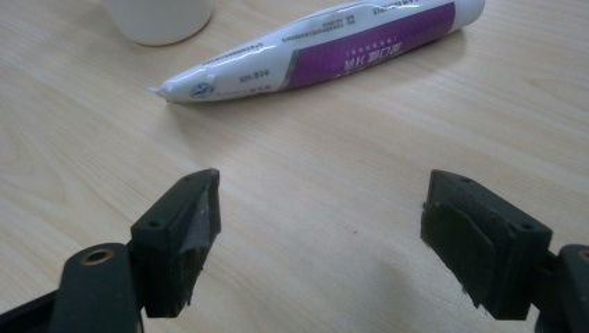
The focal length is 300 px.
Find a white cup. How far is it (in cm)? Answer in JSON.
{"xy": [160, 17], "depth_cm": 19.3}
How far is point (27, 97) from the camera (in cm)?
19.6
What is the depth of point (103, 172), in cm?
16.0
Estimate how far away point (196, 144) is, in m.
0.165
